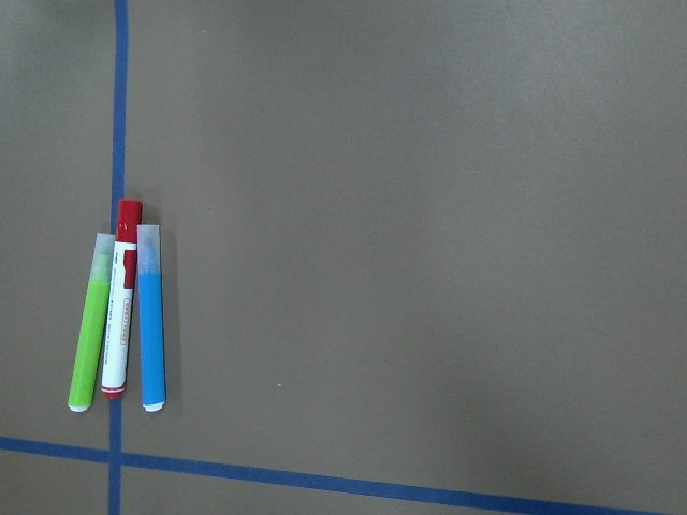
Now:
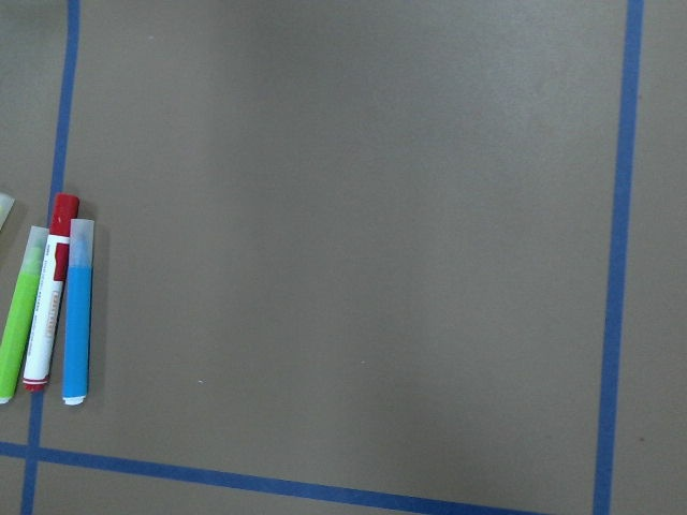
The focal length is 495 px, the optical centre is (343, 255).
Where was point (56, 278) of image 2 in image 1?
[126, 285]
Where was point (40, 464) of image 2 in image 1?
[123, 468]
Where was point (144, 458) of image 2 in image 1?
[226, 461]
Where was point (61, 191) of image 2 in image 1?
[123, 196]
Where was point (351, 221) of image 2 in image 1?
[428, 215]
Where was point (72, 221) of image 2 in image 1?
[138, 227]
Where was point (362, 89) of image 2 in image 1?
[433, 72]
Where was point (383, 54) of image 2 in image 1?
[455, 32]
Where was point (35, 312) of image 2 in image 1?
[108, 321]
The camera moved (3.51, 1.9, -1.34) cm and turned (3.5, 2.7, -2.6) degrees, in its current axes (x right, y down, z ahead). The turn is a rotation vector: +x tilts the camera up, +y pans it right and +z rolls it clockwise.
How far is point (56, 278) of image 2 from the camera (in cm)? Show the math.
Same point in image 1: (126, 285)
Lens distortion: small
With the camera's turn undone = (126, 285) rotated by (-3.5, -2.7, 2.6) degrees = (95, 306)
Parallax in x = 95 - 56 = 39 px
Pixels from centre = 95 - 343 = -248 px
Depth = (focal length * move right - pixels from centre * move ahead) / parallax = (495 * 3.51 - (-248) * (-1.34)) / 39 = (1737.45 - 332.32) / 39 = 1405.13 / 39 = 36.0 cm
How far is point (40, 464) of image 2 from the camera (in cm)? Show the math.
Same point in image 1: (123, 468)
Lens distortion: small
With the camera's turn undone = (123, 468) rotated by (-3.5, -2.7, 2.6) degrees = (77, 499)
Parallax in x = 77 - 40 = 37 px
Pixels from centre = 77 - 343 = -266 px
Depth = (focal length * move right - pixels from centre * move ahead) / parallax = (495 * 3.51 - (-266) * (-1.34)) / 37 = (1737.45 - 356.44) / 37 = 1381.01 / 37 = 37.3 cm
